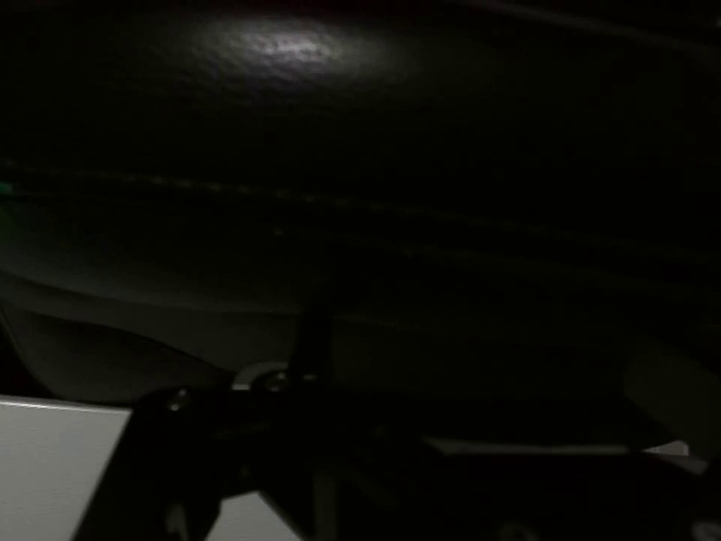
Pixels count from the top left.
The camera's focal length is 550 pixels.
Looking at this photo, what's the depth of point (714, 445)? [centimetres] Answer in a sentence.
The z-distance from the camera to point (714, 445) is 8.8 centimeters.
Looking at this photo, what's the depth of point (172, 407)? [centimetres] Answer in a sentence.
The z-distance from the camera to point (172, 407) is 10.6 centimeters.
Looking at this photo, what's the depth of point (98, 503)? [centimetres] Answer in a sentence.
The z-distance from the camera to point (98, 503) is 8.4 centimeters.
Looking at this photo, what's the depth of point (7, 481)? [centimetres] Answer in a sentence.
The z-distance from the camera to point (7, 481) is 36.0 centimeters.
